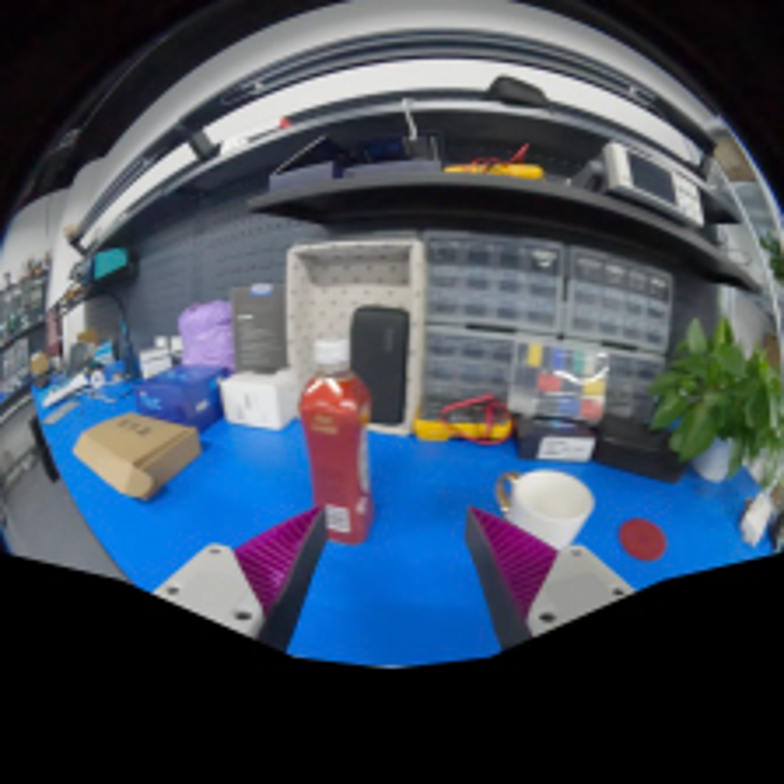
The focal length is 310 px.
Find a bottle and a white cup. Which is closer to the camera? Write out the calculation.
Bottle: pixel (337, 404), depth ≈ 25.6 cm
White cup: pixel (554, 509), depth ≈ 30.0 cm
Depths: 25.6 < 30.0
Answer: bottle
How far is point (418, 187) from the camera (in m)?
0.40
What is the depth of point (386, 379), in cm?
55.0
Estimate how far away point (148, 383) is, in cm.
51.4
